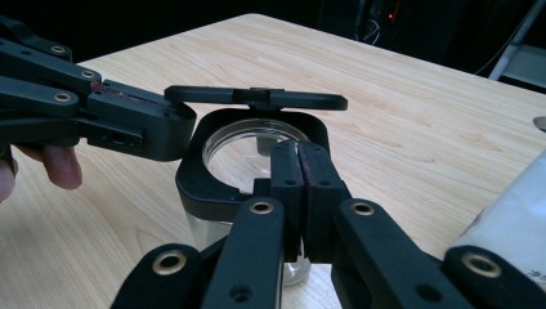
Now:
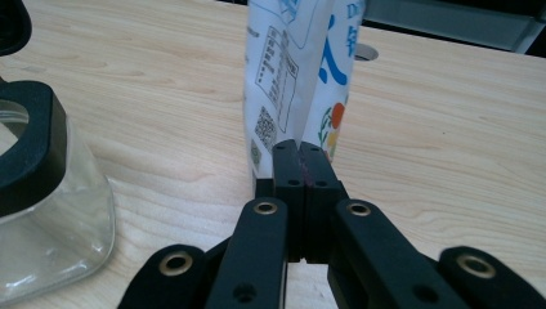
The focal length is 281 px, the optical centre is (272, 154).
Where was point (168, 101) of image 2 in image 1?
[356, 146]
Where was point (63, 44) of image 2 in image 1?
[254, 73]
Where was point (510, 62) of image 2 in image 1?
out of view
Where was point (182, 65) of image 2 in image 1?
[362, 111]
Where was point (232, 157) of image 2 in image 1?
[435, 225]
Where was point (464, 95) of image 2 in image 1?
out of view
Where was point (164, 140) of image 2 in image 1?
[361, 189]
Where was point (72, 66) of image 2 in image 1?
hidden
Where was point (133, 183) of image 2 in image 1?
hidden
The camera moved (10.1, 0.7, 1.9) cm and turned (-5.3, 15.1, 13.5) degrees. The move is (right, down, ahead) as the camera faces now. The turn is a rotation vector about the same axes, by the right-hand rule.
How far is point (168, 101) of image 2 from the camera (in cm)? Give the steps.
Match in image 1: (356, 146)
Lens distortion: small
With the camera's turn undone = (356, 146) rotated by (5.3, -15.1, -13.5) degrees = (274, 110)
Shift in x = 274 − 168 = 106 px
Pixels from centre = 274 − 272 = 2 px
Depth = (focal length × move right − pixels from centre × move ahead) / shift = (281 × 10.1 − 2 × 1.9) / 106 = (2838.1 − 3.8) / 106 = 2834.3 / 106 = 26.7 cm
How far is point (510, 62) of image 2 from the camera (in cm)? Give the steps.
Match in image 1: out of view, so can't triangulate
Depth by eye ≈ 34.4 cm
